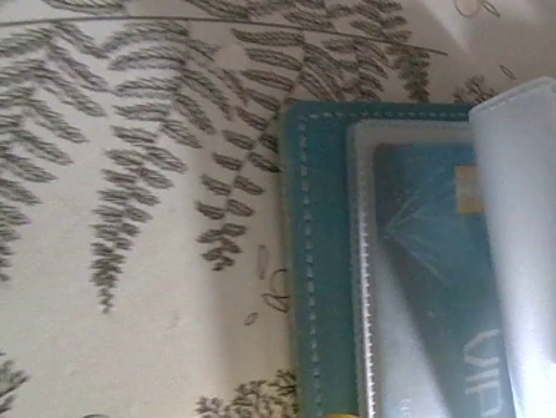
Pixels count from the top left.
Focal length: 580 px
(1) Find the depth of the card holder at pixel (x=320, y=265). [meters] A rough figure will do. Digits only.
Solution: 0.12
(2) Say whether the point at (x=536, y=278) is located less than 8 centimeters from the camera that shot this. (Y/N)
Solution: N
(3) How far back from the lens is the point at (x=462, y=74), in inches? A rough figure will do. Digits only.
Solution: 6
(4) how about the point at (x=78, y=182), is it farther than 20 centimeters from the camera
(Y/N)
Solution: N
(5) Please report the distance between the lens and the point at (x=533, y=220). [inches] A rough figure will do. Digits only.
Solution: 5
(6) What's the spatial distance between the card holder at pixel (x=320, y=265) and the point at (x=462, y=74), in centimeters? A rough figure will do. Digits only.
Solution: 7
